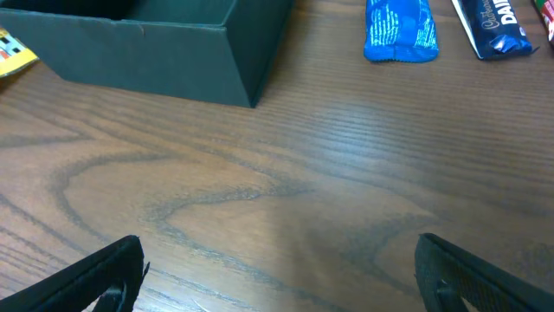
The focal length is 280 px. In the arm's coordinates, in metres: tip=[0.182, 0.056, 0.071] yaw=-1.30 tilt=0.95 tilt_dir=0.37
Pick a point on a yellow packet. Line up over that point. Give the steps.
Yellow packet: at (18, 56)
Where the gripper would land: (294, 282)
Error right in the picture ≈ -0.287 m
Error up in the picture ≈ 0.216 m
Picture right, in the arm's axes = (cos(yaw), sin(yaw)) = (cos(-1.30), sin(-1.30)) = (0.267, -0.964)
Picture up, in the arm's axes = (-sin(yaw), cos(yaw)) = (0.964, 0.267)
Move = error right · picture right + error up · picture up = -0.287 · (0.267, -0.964) + 0.216 · (0.964, 0.267) = (0.132, 0.334) m
New position = tip + move = (0.182, 0.056) + (0.132, 0.334) = (0.314, 0.390) m
Length of the move = √(0.132² + 0.334²) = 0.359 m
Lined up to begin with (within 0.02 m)? 0.359 ≥ 0.02, so no
